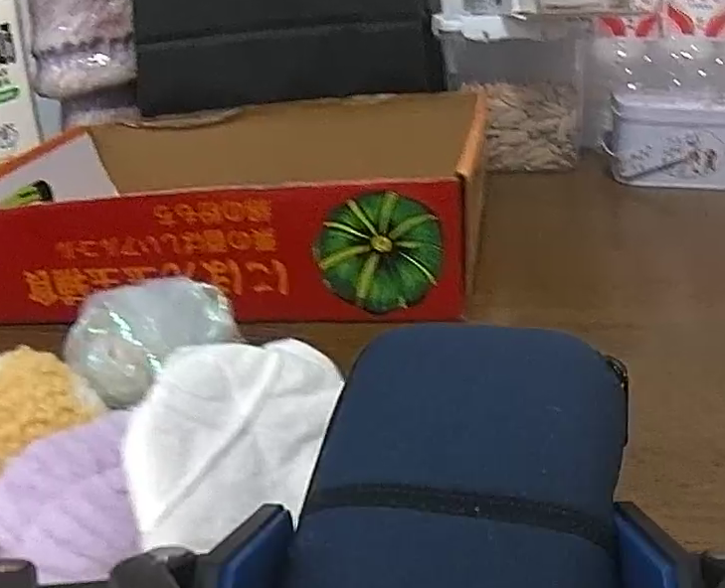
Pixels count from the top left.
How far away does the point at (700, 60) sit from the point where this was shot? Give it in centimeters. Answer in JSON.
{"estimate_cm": 54.3}
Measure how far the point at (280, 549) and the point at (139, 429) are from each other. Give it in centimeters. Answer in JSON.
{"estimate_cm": 7.7}
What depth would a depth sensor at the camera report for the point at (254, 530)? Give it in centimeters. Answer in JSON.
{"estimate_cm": 11.9}
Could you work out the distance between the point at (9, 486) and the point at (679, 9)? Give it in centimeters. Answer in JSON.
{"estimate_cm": 56.9}
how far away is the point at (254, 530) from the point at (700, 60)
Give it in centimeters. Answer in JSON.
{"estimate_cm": 56.7}
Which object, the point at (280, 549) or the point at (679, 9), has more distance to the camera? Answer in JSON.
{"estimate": "point at (679, 9)"}
